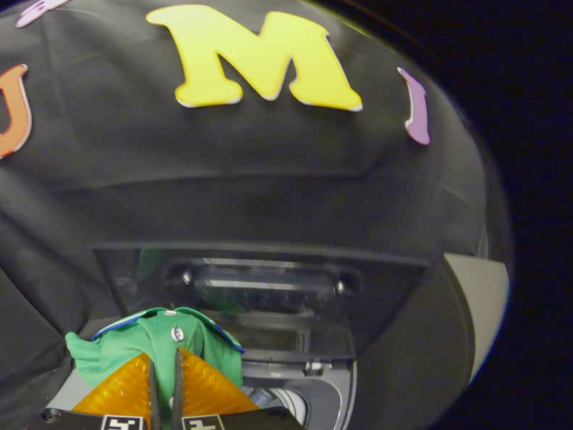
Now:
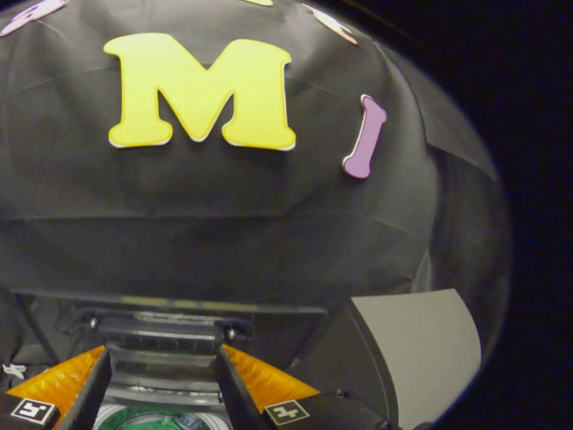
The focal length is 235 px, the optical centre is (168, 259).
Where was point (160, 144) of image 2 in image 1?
[232, 102]
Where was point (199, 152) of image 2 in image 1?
[271, 111]
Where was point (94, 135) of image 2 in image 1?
[159, 98]
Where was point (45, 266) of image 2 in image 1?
[119, 235]
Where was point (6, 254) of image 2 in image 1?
[75, 226]
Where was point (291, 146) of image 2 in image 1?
[359, 106]
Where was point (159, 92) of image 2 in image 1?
[219, 55]
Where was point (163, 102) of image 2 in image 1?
[225, 63]
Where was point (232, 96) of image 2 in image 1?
[291, 59]
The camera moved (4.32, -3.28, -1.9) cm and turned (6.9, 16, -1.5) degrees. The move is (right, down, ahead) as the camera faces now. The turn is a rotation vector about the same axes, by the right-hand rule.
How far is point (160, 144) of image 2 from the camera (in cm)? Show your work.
In image 1: (232, 102)
Lens distortion: too large to triangulate
Depth ~ 40.5 cm
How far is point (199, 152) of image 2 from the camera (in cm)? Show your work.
In image 1: (271, 111)
Lens distortion: too large to triangulate
Depth ~ 41.7 cm
